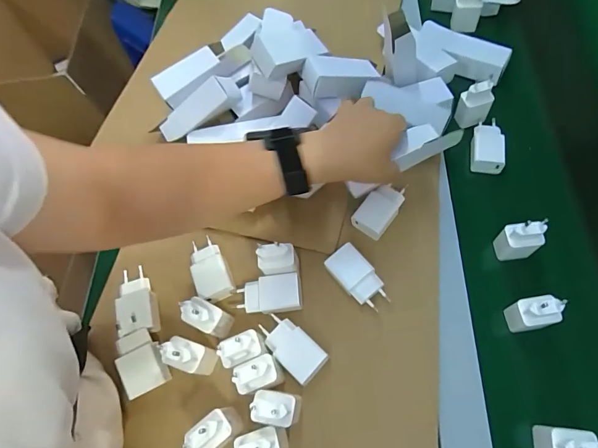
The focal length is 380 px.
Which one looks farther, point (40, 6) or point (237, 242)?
point (40, 6)

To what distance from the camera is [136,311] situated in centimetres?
43.8

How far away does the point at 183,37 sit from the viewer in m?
0.84

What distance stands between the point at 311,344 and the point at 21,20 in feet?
5.43

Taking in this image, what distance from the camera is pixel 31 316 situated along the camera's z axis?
0.712 ft

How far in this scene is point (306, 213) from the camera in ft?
1.58

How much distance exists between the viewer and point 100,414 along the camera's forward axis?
1.178 feet

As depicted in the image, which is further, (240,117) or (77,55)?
(77,55)

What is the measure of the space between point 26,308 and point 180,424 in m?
0.25

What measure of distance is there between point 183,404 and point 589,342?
53.7cm

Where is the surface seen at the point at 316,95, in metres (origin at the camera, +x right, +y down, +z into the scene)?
(0.023, -0.162, 0.479)

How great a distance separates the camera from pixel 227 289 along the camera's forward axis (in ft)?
1.43

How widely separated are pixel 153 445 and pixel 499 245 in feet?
1.43

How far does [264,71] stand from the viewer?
1.534 feet

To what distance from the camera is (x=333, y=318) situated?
1.500 ft

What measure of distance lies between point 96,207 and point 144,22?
1.00 m

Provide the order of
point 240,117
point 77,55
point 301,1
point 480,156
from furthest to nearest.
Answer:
point 77,55
point 301,1
point 240,117
point 480,156

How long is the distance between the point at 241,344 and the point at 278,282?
8.4 centimetres

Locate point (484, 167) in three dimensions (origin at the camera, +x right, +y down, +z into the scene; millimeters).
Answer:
(244, -74, 474)

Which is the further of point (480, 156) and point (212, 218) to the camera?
point (480, 156)

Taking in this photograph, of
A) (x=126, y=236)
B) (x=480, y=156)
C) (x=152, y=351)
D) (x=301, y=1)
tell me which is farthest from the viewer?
(x=301, y=1)

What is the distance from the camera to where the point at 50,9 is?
4.471ft

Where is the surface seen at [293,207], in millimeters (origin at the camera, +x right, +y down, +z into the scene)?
(-6, -21, 483)
